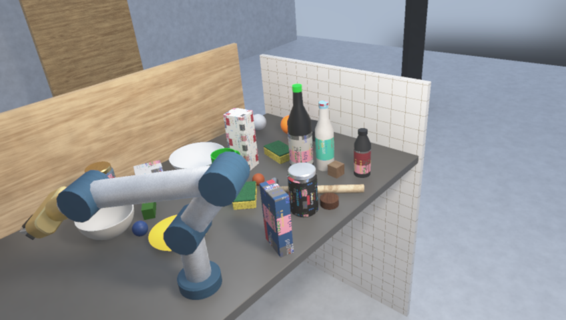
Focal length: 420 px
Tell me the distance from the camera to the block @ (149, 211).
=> 1.22 m
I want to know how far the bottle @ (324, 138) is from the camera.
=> 1.34 m
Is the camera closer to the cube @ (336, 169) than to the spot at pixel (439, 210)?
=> Yep
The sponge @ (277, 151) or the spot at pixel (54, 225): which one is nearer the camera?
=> The spot at pixel (54, 225)
